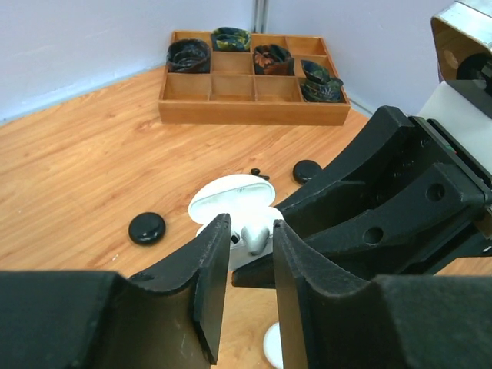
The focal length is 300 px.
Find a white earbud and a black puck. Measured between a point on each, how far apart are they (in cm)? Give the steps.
White earbud: pixel (255, 232), depth ≈ 15.1 cm
Black puck: pixel (147, 226), depth ≈ 40.1 cm
Gap in the image plane ≈ 14.3 cm
Depth gap = 40.1 − 15.1 = 25.0 cm
Total distance = √(gap in the image plane² + depth gap²) = √(14.3² + 25.0²) = 28.8 cm
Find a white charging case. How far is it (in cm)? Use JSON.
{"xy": [244, 196], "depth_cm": 15.9}
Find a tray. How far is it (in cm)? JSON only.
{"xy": [229, 95], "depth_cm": 61.1}
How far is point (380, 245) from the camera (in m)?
0.138
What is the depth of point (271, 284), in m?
0.171
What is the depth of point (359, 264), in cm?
16.1
